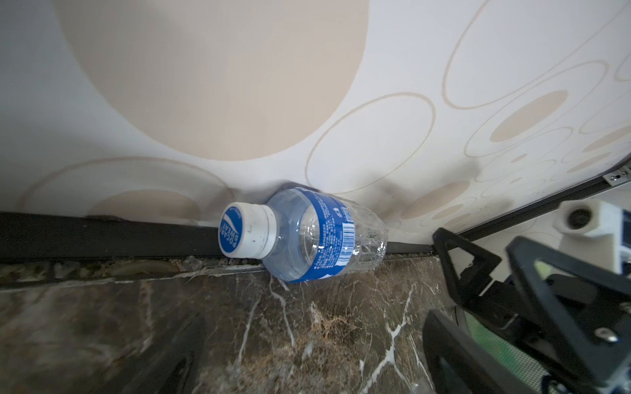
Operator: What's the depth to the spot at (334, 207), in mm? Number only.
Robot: 161
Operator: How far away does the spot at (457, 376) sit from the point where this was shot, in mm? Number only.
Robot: 74
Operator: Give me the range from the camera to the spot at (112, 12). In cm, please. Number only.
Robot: 6.4
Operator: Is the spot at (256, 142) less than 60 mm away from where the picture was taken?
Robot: no
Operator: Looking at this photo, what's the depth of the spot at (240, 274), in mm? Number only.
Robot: 149
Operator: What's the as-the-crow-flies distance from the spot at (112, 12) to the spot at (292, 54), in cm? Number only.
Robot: 5.7
